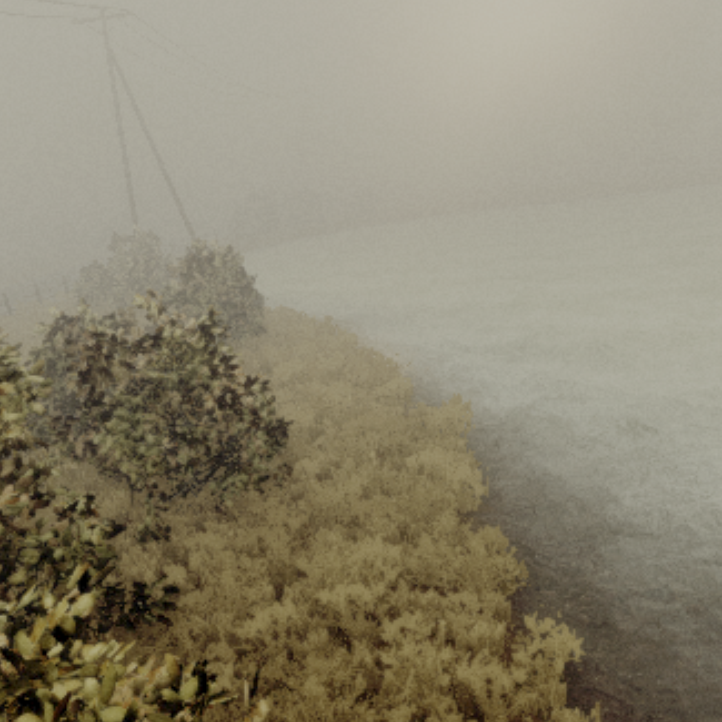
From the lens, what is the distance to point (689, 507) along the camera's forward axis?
8.87 metres

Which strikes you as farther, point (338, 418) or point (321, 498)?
point (338, 418)

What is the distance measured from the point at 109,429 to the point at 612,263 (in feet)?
82.7

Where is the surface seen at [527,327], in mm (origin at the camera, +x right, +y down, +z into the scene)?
(4327, -763, 19355)

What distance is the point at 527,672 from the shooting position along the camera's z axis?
595 cm

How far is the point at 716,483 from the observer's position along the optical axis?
31.1 feet

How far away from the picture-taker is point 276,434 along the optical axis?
9.82 metres

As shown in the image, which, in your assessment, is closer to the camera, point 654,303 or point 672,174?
point 654,303

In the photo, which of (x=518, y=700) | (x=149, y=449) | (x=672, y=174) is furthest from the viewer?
(x=672, y=174)

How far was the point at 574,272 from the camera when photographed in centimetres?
2799

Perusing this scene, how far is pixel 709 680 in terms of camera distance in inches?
232

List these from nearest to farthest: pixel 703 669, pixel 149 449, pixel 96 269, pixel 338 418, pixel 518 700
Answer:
1. pixel 518 700
2. pixel 703 669
3. pixel 149 449
4. pixel 338 418
5. pixel 96 269

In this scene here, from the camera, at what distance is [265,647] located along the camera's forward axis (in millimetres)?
6696

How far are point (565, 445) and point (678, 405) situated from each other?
8.84ft

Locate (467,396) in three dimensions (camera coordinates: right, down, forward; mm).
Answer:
(2009, 758, 13894)

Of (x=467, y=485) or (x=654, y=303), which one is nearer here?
(x=467, y=485)

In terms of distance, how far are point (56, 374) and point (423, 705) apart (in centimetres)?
954

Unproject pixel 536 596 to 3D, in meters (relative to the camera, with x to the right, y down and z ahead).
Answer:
(1.78, 2.44, 7.22)

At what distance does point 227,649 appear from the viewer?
6146mm

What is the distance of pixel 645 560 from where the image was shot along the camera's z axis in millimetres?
7768

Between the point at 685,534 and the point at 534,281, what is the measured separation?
763 inches
